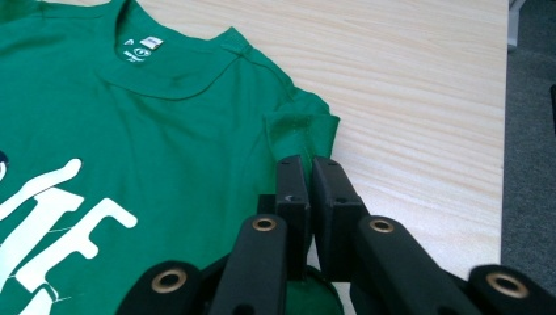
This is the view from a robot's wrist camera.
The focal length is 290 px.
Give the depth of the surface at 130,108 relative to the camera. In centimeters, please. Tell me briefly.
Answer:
The z-distance from the camera to the surface at 130,108 is 18.9 centimeters.
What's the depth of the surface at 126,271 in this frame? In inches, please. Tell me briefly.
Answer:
The distance from the camera to the surface at 126,271 is 5.1 inches.
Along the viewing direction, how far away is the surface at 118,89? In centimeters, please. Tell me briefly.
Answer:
Relative to the camera, the surface at 118,89 sits at a depth of 20.0 centimeters.
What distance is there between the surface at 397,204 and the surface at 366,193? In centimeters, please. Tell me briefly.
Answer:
The estimated distance from the surface at 366,193 to the surface at 397,204 is 1.7 centimeters.
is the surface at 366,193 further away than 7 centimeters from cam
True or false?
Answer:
true
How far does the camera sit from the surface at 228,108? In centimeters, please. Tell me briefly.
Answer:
In camera coordinates, the surface at 228,108 has a depth of 18.7 centimeters.
